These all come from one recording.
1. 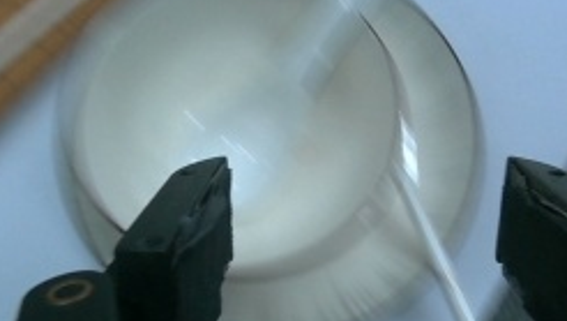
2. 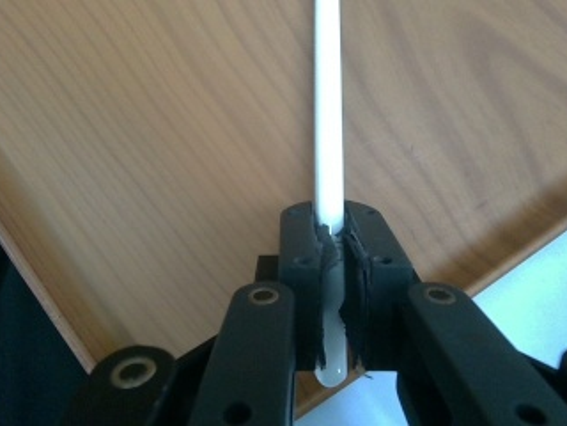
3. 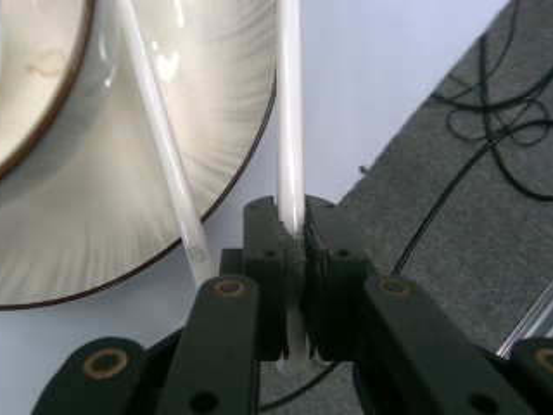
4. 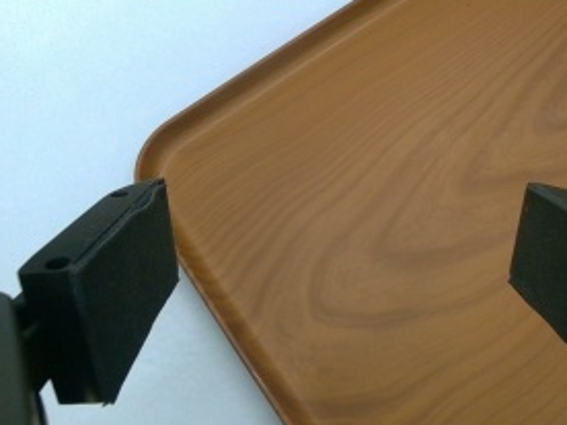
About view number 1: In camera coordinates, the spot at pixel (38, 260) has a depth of 230 millimetres.
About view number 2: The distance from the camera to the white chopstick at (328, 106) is 109 millimetres.
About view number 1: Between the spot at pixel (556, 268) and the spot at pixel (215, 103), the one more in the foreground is the spot at pixel (556, 268).
